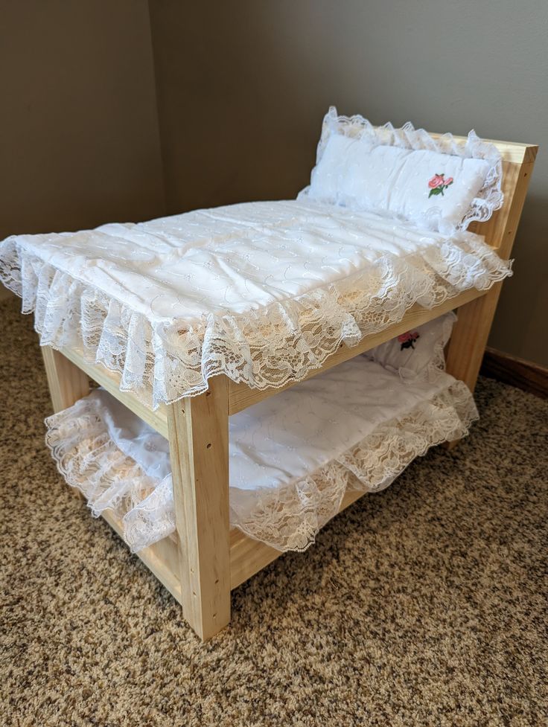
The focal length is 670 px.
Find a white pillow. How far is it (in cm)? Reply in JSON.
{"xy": [406, 173], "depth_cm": 87.9}
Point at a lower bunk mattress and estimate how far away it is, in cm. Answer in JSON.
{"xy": [266, 451], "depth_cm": 77.4}
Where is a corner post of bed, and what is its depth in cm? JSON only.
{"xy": [502, 243], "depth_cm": 85.8}
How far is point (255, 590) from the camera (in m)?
0.747
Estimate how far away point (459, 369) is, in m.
0.960
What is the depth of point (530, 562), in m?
0.793
